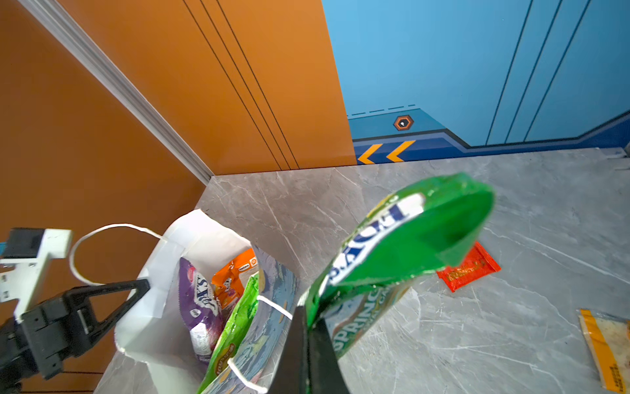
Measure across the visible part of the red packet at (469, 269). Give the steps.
Real span: about 9.9 cm
Edge pixels: (448, 286), (489, 255)
Span in pixels = sqrt((489 - 448)^2 + (286 - 255)^2) = 51 px
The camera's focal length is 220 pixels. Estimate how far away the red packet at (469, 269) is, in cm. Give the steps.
Depth = focal length * real span / span in pixels = 220 * 9.9 / 51 = 42.7 cm
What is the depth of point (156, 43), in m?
0.54
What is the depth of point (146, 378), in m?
0.52
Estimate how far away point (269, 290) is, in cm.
29.7
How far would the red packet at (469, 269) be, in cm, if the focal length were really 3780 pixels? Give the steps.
Depth = focal length * real span / span in pixels = 3780 * 9.9 / 51 = 733.8 cm
